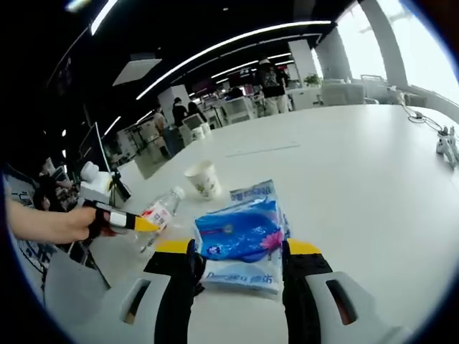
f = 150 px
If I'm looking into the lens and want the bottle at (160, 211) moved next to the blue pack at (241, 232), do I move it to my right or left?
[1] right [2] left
2
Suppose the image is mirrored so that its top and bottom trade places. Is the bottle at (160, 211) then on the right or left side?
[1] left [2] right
1
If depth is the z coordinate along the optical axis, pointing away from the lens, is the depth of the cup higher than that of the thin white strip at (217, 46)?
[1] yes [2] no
2
